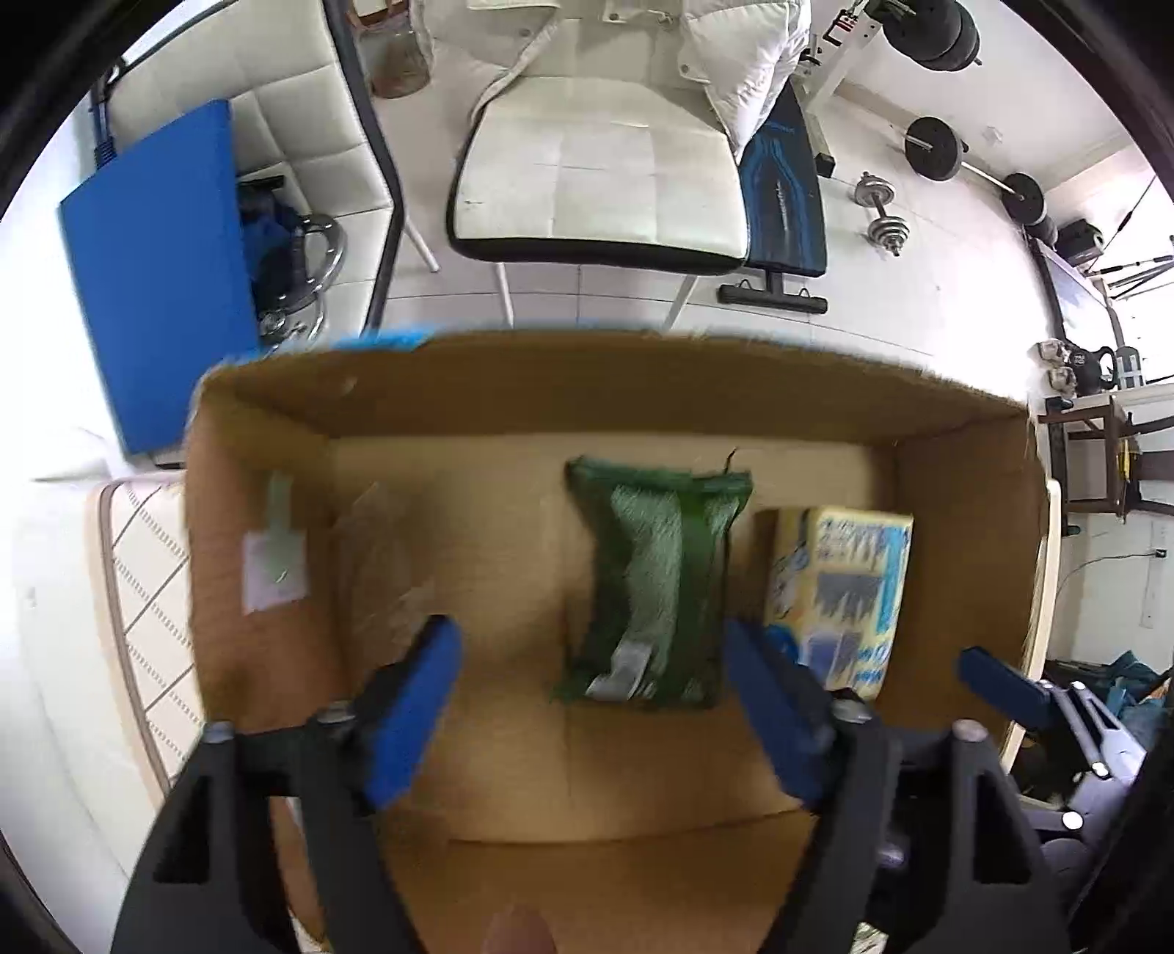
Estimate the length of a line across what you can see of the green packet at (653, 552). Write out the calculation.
Actual size ≈ 10.2 cm
Edges: (644, 705), (659, 469)
Size in the image = √((659 − 644)² + (705 − 469)²) = 236 px
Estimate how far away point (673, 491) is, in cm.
18.6
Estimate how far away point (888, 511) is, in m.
0.23
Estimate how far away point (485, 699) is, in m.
0.21
